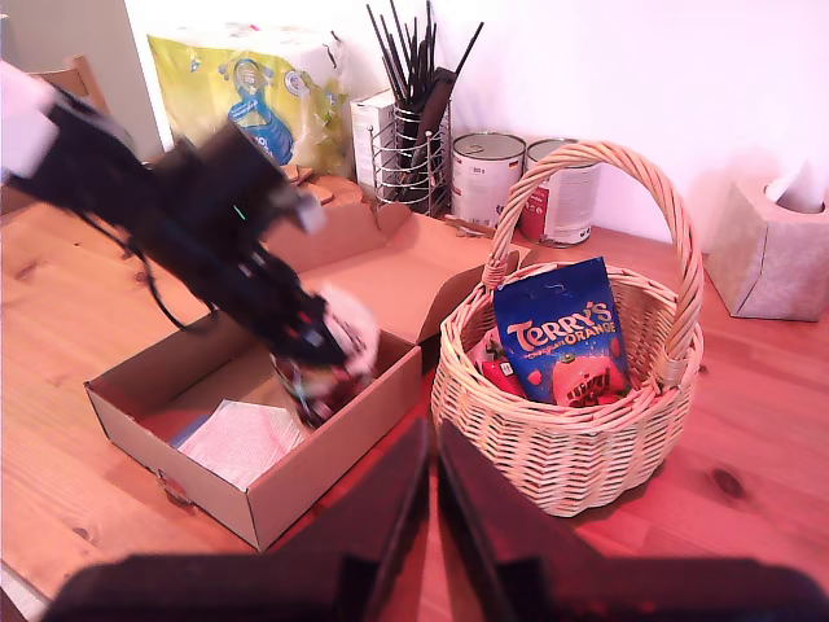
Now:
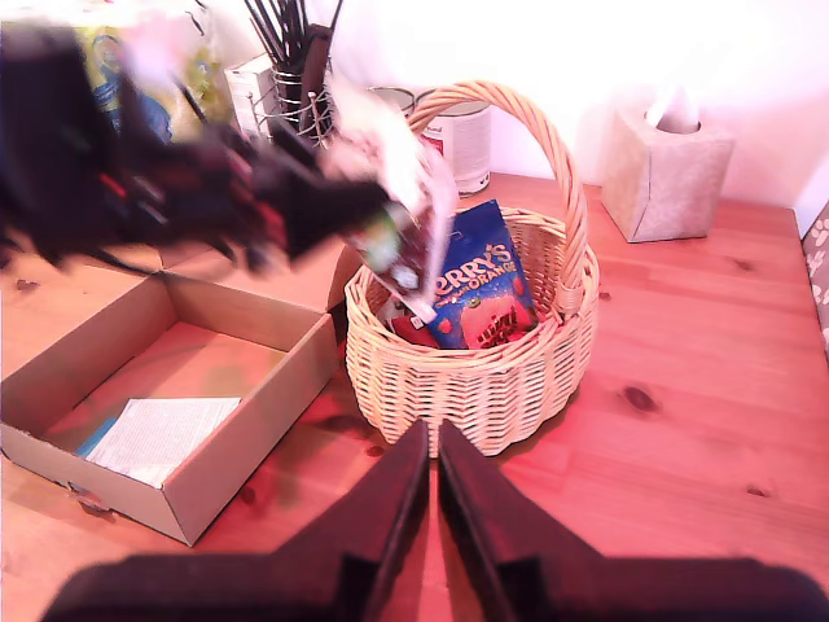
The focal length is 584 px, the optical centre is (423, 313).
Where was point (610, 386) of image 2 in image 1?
[699, 466]
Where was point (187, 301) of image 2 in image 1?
hidden
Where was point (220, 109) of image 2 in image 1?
[340, 138]
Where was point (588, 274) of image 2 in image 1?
[692, 346]
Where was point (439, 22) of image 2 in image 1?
[561, 76]
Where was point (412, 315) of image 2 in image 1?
[503, 361]
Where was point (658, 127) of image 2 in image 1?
[778, 203]
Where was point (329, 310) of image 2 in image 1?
[420, 343]
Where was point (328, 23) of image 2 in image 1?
[453, 68]
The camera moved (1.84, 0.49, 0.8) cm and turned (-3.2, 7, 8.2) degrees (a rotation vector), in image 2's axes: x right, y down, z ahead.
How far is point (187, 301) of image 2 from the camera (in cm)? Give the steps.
In image 1: hidden, so can't triangulate
Depth by eye ≈ 60.4 cm
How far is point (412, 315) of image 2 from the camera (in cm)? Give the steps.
In image 1: (503, 361)
Lens distortion: small
Without the rotation = (503, 361) rotated by (3.2, -7, -8.2) degrees = (435, 321)
Shift in x = 435 - 412 = 23 px
Pixels from centre = 435 - 423 = 12 px
Depth = (focal length · move right - pixels from centre · move ahead) / shift = (584 · 1.84 - 12 · 0.8) / 23 = (1074.56 - 9.6) / 23 = 1064.96 / 23 = 46.3 cm
